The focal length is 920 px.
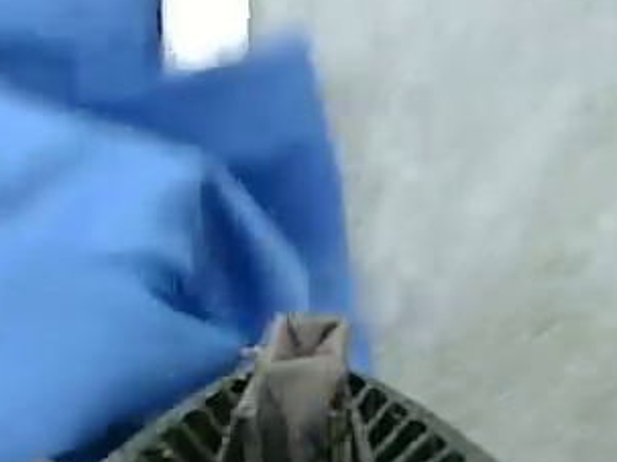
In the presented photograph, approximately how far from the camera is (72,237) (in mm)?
183

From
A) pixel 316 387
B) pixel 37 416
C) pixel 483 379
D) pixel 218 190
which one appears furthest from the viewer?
pixel 483 379

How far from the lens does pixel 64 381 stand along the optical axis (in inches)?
6.88

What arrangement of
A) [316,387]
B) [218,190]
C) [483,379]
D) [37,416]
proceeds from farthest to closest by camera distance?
[483,379] → [218,190] → [37,416] → [316,387]

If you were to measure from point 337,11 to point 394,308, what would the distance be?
84mm

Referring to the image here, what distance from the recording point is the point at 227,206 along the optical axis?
0.680ft

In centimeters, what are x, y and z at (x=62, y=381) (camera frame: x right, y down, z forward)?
(-4.6, 2.8, 17.5)

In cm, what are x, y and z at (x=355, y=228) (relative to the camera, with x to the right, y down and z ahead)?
(1.3, -0.1, 25.3)

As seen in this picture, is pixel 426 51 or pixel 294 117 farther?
pixel 426 51

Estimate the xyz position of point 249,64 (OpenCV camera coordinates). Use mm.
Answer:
(-14, -39, 219)

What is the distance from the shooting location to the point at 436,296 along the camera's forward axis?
0.25 meters

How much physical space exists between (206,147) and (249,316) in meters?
0.04

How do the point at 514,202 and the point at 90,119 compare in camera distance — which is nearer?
the point at 90,119

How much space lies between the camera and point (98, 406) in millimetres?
177

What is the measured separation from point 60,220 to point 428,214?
0.11 meters

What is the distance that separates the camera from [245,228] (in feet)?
0.69

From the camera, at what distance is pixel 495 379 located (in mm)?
253

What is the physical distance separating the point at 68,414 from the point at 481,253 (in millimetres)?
126

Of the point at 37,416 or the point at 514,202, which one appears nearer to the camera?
the point at 37,416

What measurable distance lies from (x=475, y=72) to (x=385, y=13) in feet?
0.10

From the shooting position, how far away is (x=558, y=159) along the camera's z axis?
26.0 centimetres

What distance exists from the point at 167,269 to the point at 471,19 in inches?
4.84

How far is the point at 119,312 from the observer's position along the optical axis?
0.589 ft
